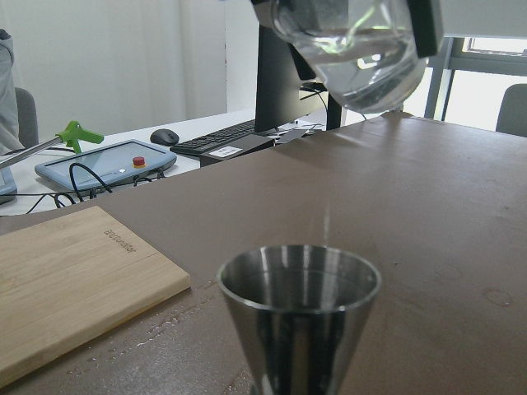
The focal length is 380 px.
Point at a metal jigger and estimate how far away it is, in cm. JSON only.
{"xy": [299, 299], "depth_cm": 13.4}
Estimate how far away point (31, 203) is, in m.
0.830
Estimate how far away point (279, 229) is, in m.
0.554
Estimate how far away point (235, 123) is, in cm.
153.0
